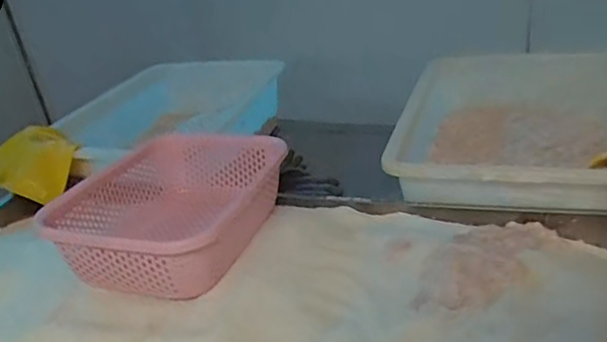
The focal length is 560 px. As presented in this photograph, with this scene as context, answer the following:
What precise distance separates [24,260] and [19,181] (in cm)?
23.6

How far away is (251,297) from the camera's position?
0.66 m

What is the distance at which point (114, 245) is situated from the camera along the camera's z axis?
0.65m

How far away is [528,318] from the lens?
0.58m

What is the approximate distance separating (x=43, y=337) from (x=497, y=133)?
2.757 feet

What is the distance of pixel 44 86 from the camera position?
2518 millimetres

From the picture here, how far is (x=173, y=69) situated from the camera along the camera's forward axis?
1448 mm

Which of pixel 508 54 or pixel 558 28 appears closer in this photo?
pixel 558 28

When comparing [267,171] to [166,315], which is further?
[267,171]

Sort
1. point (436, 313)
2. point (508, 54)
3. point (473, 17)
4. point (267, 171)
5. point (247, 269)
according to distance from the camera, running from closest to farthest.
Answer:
point (436, 313) < point (247, 269) < point (267, 171) < point (473, 17) < point (508, 54)

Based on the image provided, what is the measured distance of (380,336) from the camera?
0.59 meters

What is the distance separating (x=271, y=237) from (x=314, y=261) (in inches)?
3.90

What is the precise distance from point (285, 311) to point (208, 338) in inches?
3.51

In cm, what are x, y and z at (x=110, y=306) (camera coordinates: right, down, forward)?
(-23.8, 16.7, 69.1)

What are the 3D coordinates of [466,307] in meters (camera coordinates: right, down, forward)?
(0.176, 0.148, 0.606)

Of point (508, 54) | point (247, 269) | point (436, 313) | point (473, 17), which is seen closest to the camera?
point (436, 313)

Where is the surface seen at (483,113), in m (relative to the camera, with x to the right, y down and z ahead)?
(0.370, -0.117, 1.150)

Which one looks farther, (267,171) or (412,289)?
(267,171)

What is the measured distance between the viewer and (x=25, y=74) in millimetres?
2472

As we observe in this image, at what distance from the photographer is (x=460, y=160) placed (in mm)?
1069

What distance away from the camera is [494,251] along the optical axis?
0.68 meters

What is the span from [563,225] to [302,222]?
14.61 inches

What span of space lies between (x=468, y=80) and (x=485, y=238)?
50.8 centimetres
